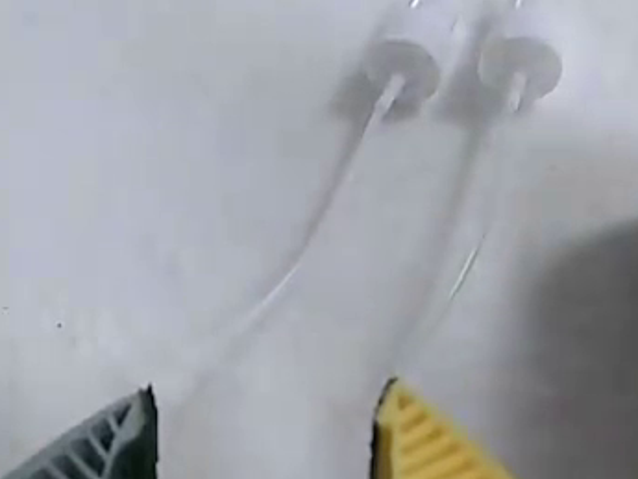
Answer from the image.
Operator: Is the point at (10,398) or is the point at (228,189) the farther one from the camera?
Robot: point at (228,189)
Operator: How far back from the lens is the point at (104,154)? Give it in cm.
Robot: 26.8
Operator: Find the depth of the point at (265,189). Give it in cm.
Robot: 25.5
